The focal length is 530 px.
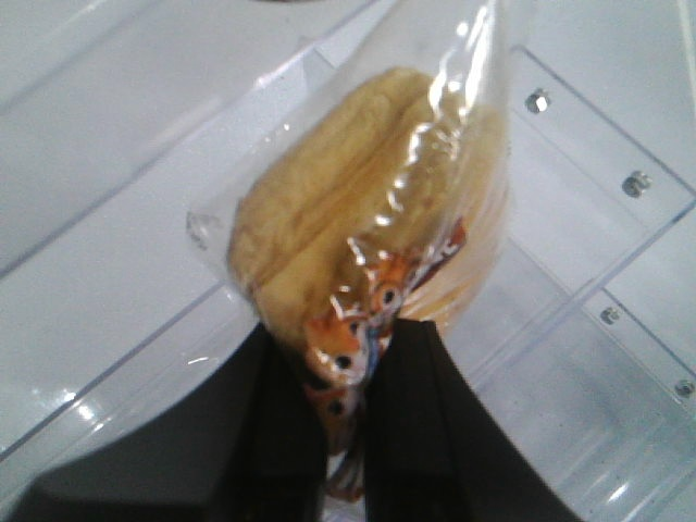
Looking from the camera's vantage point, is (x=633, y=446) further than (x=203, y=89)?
No

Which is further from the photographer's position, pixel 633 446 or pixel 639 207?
pixel 639 207

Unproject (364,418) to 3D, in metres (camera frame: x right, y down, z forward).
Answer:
(0.003, 0.033, 0.097)

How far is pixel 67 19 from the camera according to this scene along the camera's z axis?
37.4 cm

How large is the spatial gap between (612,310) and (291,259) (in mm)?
235

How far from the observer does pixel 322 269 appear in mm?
99

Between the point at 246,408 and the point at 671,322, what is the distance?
10.57 inches

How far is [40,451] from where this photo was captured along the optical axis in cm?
27.6

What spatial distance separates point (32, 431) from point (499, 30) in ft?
1.157

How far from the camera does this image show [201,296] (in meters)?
0.298

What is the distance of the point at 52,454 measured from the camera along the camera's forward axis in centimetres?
27.5

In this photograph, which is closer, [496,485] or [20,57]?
[496,485]

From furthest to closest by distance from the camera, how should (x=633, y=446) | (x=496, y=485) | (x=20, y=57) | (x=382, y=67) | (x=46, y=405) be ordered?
1. (x=20, y=57)
2. (x=382, y=67)
3. (x=46, y=405)
4. (x=633, y=446)
5. (x=496, y=485)

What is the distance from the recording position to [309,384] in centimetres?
9.2

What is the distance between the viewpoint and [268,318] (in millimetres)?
99

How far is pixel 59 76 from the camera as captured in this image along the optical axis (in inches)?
14.08

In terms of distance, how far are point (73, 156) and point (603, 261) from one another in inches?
12.56

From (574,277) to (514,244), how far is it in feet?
0.116

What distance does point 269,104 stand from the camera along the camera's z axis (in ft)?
1.110

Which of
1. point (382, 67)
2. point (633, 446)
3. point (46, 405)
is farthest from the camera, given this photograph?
point (382, 67)

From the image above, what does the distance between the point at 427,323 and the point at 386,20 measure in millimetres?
286

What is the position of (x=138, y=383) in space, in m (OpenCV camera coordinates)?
(-0.111, 0.078, 0.284)

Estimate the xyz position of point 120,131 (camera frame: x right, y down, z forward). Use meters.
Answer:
(-0.145, -0.067, 0.340)
